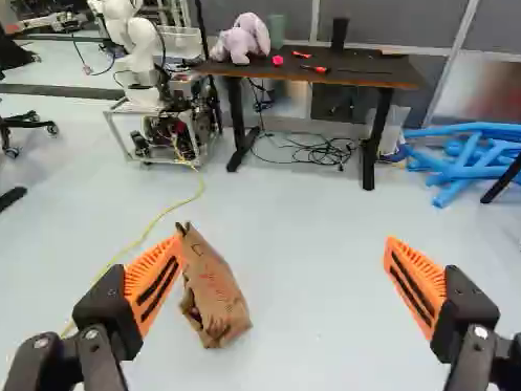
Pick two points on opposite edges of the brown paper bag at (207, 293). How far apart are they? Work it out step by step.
Actual span ≈ 38.1 cm
Endpoints: (179, 235), (230, 340)
Span in the image = √((230 − 179)² + (340 − 235)²) = 117 px
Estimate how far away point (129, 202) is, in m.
1.414
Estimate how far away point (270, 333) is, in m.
0.924
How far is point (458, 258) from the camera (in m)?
1.171
